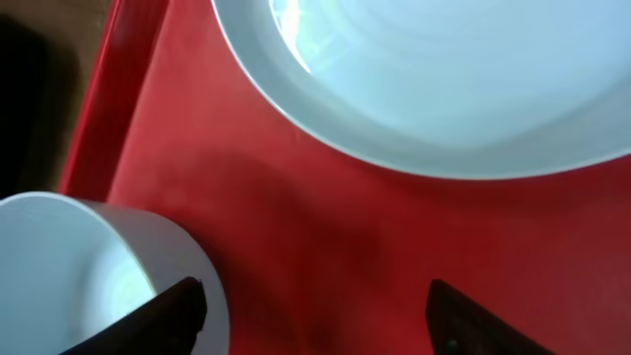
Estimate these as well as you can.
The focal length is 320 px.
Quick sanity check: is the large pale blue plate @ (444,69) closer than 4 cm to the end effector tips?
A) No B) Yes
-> A) No
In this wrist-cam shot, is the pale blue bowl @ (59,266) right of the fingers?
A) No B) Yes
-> A) No
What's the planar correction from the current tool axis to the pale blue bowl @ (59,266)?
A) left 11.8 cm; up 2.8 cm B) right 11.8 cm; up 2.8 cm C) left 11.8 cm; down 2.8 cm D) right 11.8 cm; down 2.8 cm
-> C) left 11.8 cm; down 2.8 cm
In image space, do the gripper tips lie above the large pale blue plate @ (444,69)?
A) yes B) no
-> B) no
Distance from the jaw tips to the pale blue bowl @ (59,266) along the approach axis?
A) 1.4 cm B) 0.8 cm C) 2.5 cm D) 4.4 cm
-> D) 4.4 cm
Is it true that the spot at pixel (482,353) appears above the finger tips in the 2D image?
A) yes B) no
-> B) no
